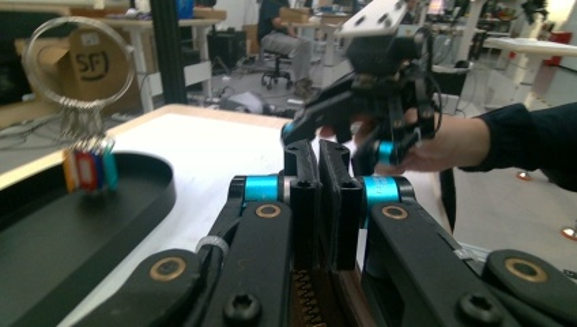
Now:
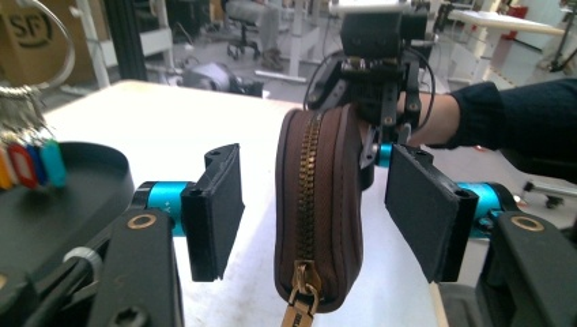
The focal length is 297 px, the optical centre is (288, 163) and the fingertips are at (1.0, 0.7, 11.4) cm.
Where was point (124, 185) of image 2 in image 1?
[168, 189]
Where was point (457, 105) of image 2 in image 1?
[487, 128]
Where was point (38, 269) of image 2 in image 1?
[90, 258]
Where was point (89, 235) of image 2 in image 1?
[137, 229]
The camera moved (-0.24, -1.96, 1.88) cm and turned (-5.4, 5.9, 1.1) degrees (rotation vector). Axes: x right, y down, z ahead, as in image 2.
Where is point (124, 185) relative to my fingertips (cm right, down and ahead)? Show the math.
Same point in image 1: (168, 189)
Lens distortion: small
Without the rotation = (168, 189) rotated by (5.4, -5.9, -1.1) degrees = (132, 164)
Shift in y = 164 − 185 = -21 px
Pixels from centre = 164 − 163 = 1 px
Depth = (focal length × move down − pixels from centre × move ahead) ÷ shift = (297 × (-1.96) − 1 × 1.88) ÷ (-21) = (-582.12 − 1.88) ÷ (-21) = -584 ÷ (-21) = 27.8 cm
Right of the camera ≈ -15.5 cm
Down from the camera ≈ 2.1 cm
Offset = (right, down, depth) − fingertips = (-15.5, 2.1, 27.8) − (1.0, 0.7, 11.4) = (-16.5, 1.4, 16.4) cm
Between the fingers? no
